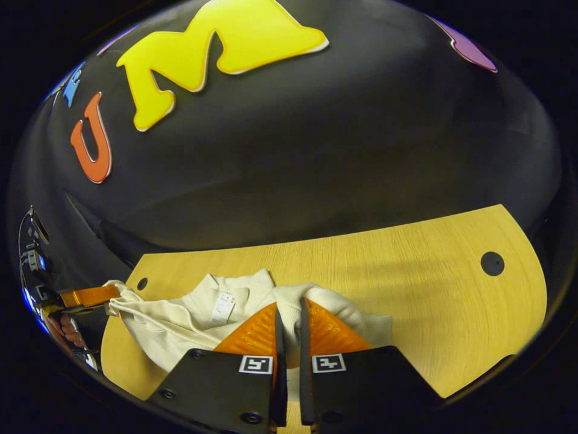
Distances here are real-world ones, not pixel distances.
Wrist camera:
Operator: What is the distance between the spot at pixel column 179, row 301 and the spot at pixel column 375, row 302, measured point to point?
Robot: It comes to 0.360 m.
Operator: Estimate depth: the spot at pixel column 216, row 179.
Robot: It's about 0.315 m away.
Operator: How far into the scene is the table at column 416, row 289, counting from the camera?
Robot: 0.210 m or so.
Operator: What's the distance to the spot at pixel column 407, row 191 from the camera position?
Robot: Close to 0.273 m.
